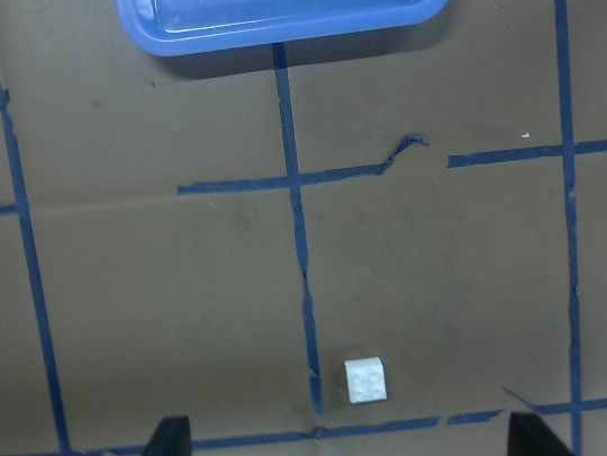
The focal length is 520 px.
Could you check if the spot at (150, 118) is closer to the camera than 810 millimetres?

Yes

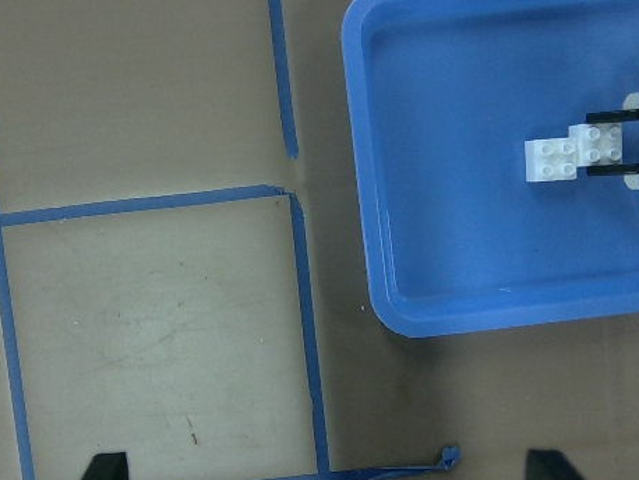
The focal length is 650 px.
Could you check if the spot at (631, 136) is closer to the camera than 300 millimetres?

No

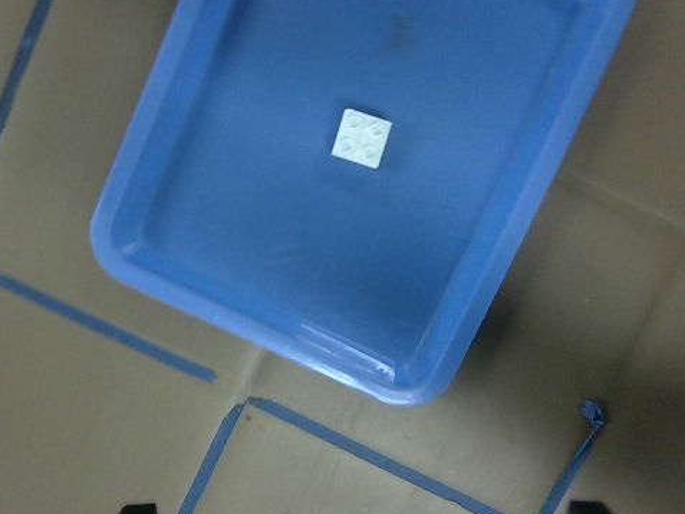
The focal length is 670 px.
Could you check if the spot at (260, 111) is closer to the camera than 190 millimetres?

No

